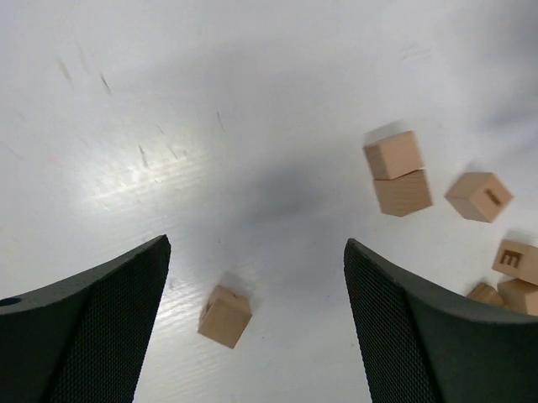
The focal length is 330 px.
1. Left or right: which way must the jaws travel to line up with the cube at (227, 314)?
[A] left
[B] right
A
2. How much space is there between your fingertips and the slotted block at (404, 195)?
[A] 0.088 meters
[B] 0.267 meters
[C] 0.153 meters
C
3. How far does the hand need to go straight ahead to be even with the cube at (227, 314) in meters?
0.008 meters
